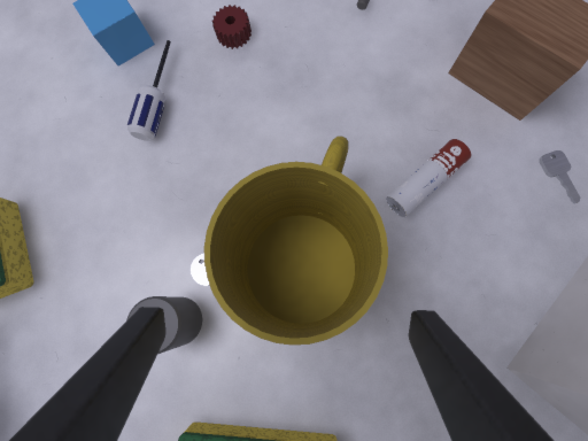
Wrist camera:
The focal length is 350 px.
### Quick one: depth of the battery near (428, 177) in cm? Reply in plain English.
The depth of the battery near (428, 177) is 26.3 centimetres.

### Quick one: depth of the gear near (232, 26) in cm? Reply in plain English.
The depth of the gear near (232, 26) is 30.5 centimetres.

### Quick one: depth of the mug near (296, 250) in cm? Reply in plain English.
The depth of the mug near (296, 250) is 27.2 centimetres.

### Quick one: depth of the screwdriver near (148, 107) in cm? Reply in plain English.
The depth of the screwdriver near (148, 107) is 28.6 centimetres.

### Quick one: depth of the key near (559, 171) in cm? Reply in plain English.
The depth of the key near (559, 171) is 27.7 centimetres.

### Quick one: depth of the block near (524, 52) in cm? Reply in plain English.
The depth of the block near (524, 52) is 24.3 centimetres.

